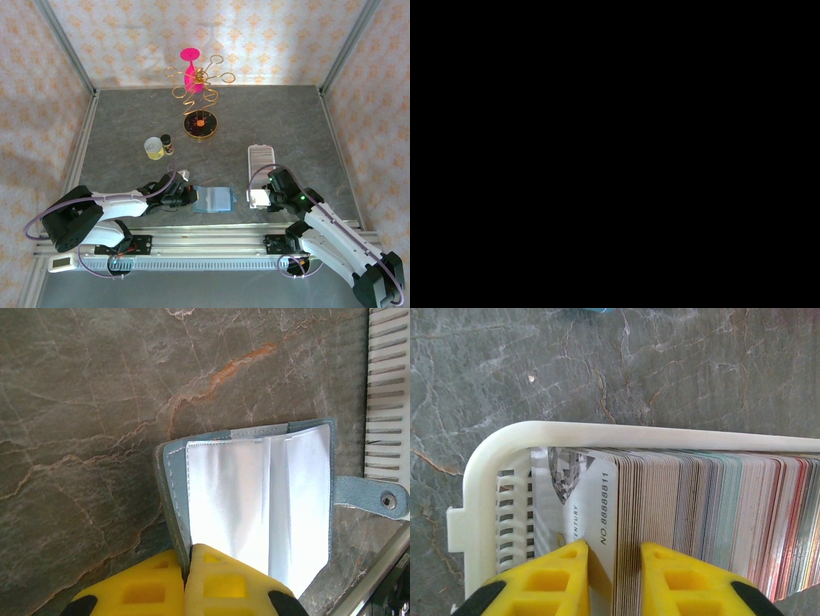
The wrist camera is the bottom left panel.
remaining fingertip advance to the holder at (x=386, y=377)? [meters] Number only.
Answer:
0.155
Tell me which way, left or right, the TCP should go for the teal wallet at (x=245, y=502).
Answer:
right
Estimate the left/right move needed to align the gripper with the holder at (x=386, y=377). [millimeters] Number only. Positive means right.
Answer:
+156
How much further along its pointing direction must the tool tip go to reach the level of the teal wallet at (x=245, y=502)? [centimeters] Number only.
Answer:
3.4
